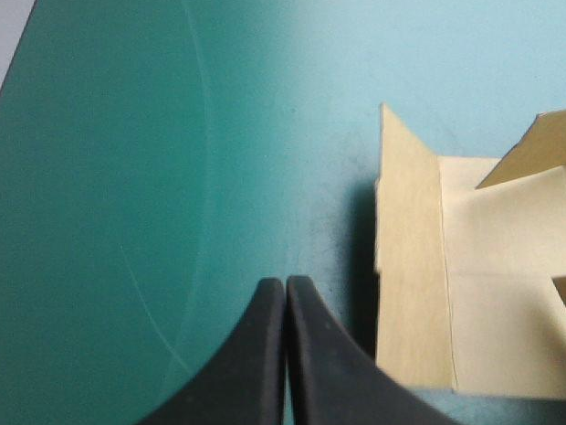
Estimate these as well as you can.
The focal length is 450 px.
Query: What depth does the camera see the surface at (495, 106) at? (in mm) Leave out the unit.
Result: 390
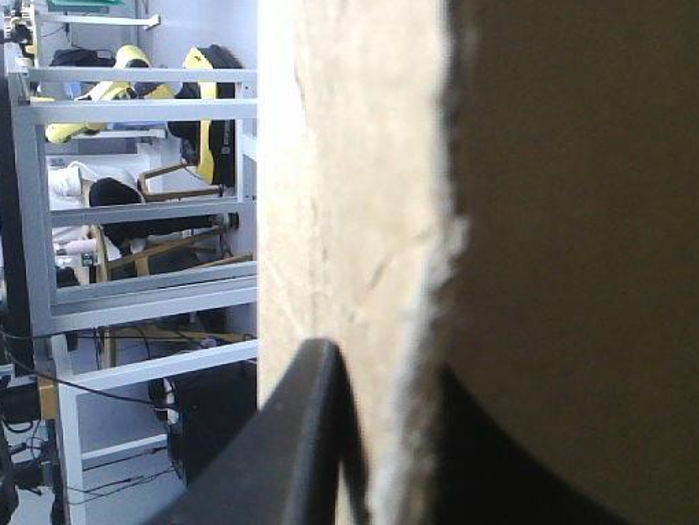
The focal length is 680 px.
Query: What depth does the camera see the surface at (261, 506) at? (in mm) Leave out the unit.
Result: 71
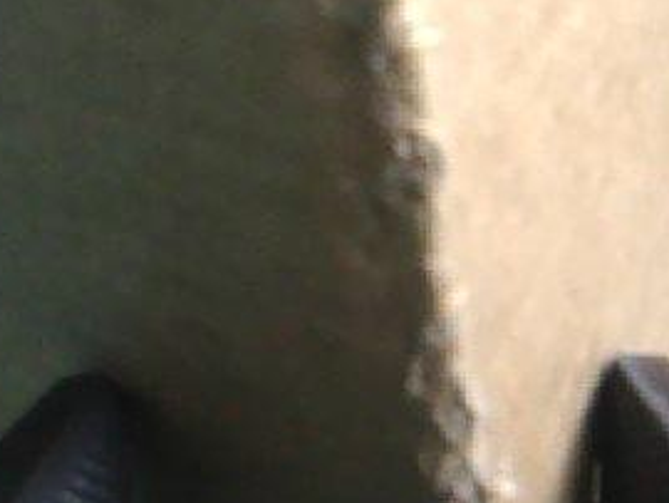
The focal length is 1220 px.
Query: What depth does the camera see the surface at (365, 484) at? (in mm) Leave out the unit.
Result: 99
